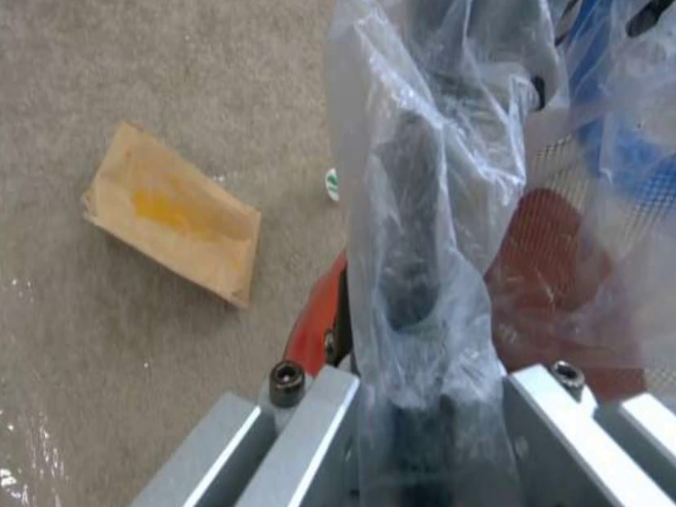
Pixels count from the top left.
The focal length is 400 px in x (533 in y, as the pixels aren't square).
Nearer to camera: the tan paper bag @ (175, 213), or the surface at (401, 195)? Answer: the surface at (401, 195)
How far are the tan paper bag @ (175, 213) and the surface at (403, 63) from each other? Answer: around 33.1 centimetres
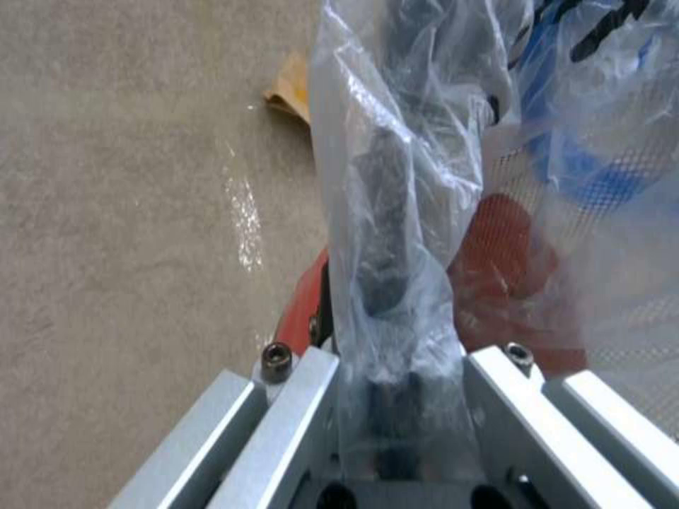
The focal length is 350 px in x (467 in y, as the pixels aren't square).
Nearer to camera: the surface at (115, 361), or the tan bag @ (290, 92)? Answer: the surface at (115, 361)
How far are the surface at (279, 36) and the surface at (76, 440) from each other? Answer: around 64.6 centimetres
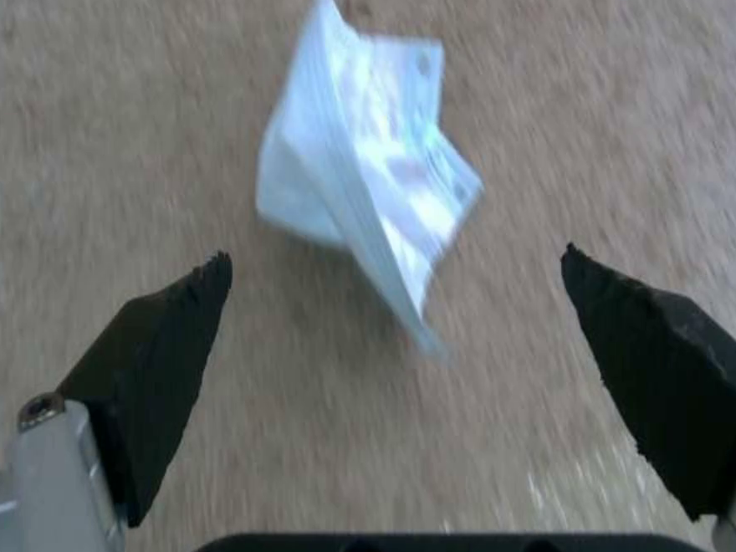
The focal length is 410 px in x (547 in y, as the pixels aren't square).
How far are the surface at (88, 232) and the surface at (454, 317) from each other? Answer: around 14.3 centimetres
